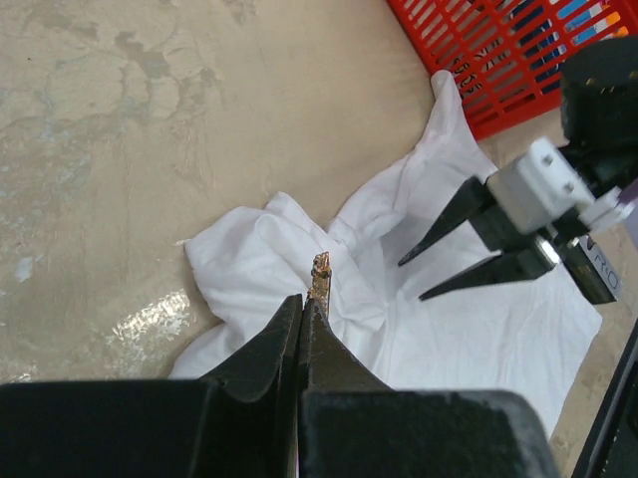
Question: What's the distance from my viewpoint to the point at (297, 48)? Answer in millimetres. Digits only.
Answer: 426

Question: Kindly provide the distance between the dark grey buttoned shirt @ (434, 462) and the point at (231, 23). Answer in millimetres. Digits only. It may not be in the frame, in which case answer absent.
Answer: absent

Question: Point to the shirt. It may not be in the frame, in which case answer absent.
Answer: (399, 309)

